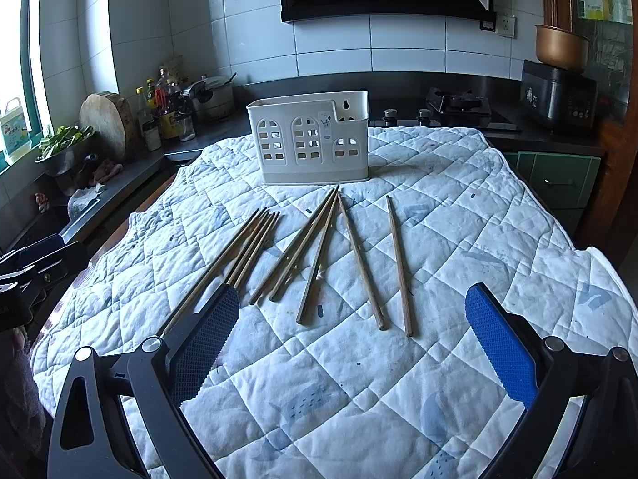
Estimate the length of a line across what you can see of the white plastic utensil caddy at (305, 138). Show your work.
Physical size: about 18.7 cm
Opposite edges: (254, 142), (367, 135)
Size in the image = sqrt((367 - 254)^2 + (142 - 135)^2) = 113 px
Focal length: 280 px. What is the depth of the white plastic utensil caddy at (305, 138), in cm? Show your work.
Distance = focal length * physical size / size in the image = 280 * 18.7 / 113 = 46.3 cm
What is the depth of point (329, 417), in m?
0.17
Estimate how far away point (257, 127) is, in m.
0.43
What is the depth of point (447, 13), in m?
0.89
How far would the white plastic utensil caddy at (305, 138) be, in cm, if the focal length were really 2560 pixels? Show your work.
Distance = focal length * physical size / size in the image = 2560 * 18.7 / 113 = 423.6 cm
